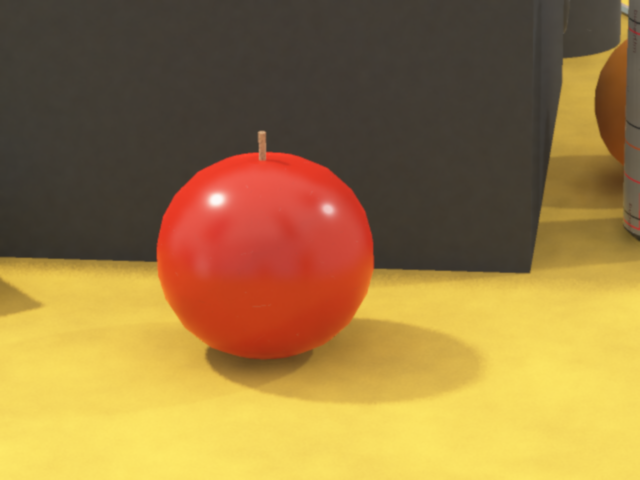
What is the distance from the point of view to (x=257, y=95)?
899 mm

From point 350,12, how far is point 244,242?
13.8cm

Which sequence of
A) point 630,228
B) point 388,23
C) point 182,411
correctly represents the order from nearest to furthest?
point 182,411
point 388,23
point 630,228

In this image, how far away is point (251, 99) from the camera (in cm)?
90.0

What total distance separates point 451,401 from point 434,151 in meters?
0.144

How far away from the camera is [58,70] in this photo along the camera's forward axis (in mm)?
908

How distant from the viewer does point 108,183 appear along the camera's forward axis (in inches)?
36.23

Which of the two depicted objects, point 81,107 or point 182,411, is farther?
point 81,107

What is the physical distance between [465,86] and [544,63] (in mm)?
101

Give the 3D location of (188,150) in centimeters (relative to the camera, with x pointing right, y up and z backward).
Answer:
(-5.3, 3.6, -91.1)

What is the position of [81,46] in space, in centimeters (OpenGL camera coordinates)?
(-9.5, 7.7, -90.3)

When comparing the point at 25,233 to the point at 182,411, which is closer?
the point at 182,411

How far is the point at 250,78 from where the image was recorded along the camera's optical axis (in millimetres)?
897

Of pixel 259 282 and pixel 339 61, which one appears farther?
pixel 339 61

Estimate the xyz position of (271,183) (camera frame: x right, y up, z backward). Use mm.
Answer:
(-17, 20, -795)

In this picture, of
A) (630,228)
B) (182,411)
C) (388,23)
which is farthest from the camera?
(630,228)

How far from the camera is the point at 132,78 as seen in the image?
0.904 meters

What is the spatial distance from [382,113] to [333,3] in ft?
0.157

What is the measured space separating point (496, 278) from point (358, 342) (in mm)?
88

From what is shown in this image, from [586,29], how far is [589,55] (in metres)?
0.015

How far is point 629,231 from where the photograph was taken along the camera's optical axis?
0.940 meters

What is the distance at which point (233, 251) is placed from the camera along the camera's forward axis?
785 millimetres

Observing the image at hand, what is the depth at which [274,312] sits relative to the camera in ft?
2.589
